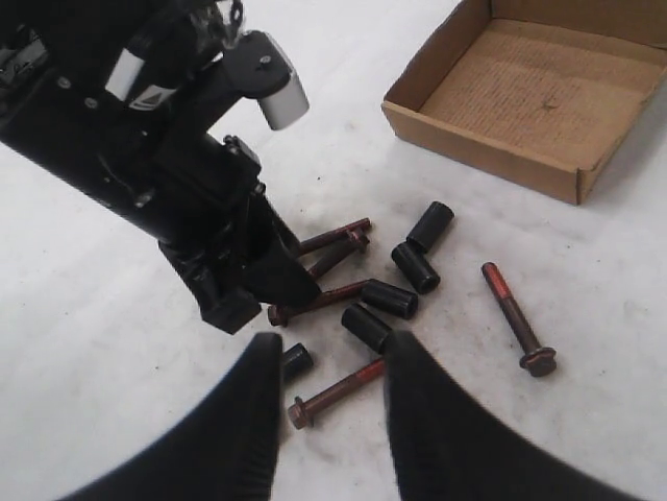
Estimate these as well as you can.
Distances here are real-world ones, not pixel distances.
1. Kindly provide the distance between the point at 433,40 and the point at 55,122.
Around 28.8cm.
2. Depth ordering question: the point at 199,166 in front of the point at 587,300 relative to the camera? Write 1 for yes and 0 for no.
1
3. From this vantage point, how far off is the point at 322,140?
Around 44.6cm.
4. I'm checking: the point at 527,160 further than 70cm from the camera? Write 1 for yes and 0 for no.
0
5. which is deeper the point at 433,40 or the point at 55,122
The point at 433,40.
